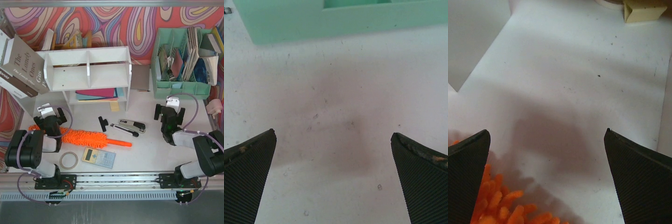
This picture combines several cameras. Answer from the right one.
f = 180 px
Using depth, how far is point (455,100) from point (600,67), in cm? 18.1
Would you say point (520,52) is behind the fluffy bright-orange chenille duster at (504,205), depth-wise, from the camera's view? (yes/no) Yes.
Is point (466,69) nearer the camera than point (603,6), or is it the reverse? point (466,69)
What depth does the camera see point (600,67) at, in cm? 23.6
